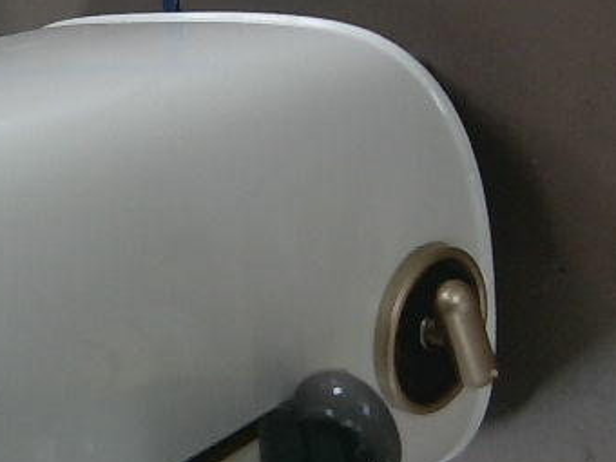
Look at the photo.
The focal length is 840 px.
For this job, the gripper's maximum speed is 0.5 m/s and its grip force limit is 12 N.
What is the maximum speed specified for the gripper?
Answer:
0.5 m/s
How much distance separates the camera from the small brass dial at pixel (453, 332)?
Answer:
19.4 centimeters.
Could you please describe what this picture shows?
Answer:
The picture shows a smooth, pale panel with a rounded corner, fitted with a bronze-coloured lever on an oval mount, with a glossy dark grey rounded object at the bottom edge.
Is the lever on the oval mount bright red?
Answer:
No, the lever is a bronze or brass colour.
